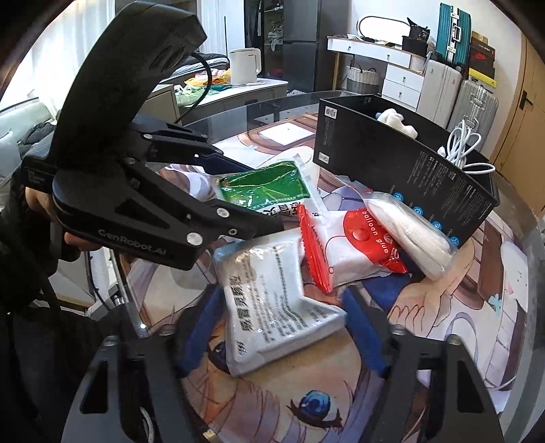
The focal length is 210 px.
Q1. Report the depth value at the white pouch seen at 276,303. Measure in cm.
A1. 10.7cm.

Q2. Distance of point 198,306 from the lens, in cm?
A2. 9.0cm.

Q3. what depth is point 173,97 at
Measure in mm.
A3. 533mm.

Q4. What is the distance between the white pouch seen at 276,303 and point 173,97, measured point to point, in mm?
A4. 765mm.

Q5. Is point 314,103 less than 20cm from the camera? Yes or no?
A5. No.

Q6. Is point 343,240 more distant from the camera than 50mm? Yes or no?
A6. Yes.

